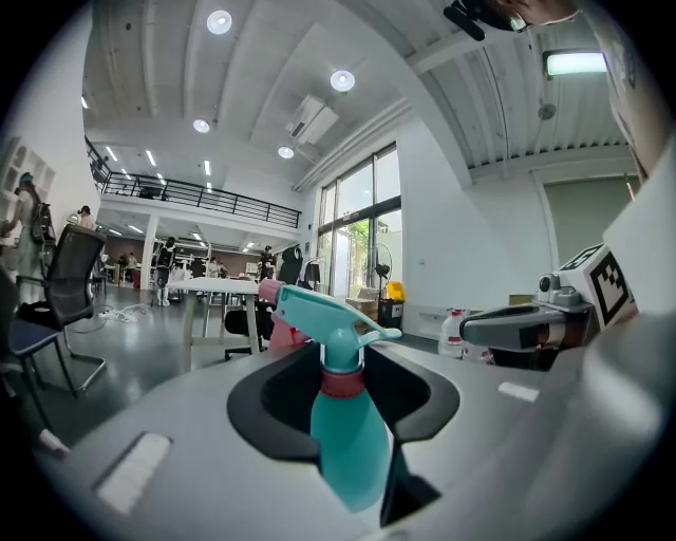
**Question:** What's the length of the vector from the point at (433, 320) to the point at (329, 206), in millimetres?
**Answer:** 4829

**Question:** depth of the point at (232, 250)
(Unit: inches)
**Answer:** 301.6

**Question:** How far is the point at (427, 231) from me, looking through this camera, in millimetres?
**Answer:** 2519

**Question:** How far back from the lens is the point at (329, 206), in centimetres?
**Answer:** 549.9

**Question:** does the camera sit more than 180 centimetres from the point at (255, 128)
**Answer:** yes

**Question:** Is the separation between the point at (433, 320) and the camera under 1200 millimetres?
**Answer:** no

